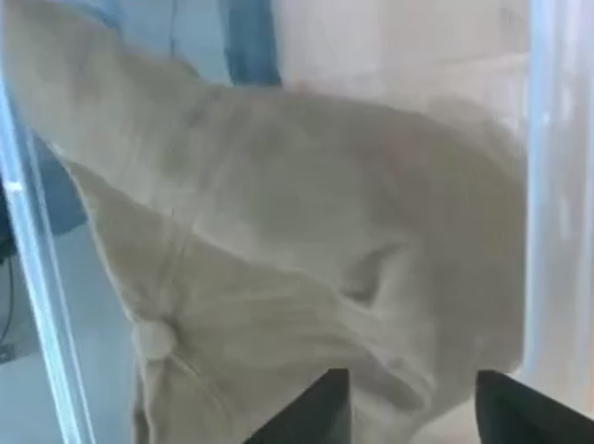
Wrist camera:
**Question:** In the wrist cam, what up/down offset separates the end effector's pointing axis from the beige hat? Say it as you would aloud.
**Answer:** up by sixteen millimetres

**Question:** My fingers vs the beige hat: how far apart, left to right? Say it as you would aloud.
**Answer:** left by thirty millimetres

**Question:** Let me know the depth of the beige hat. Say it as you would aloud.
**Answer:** one hundred ninety-seven millimetres

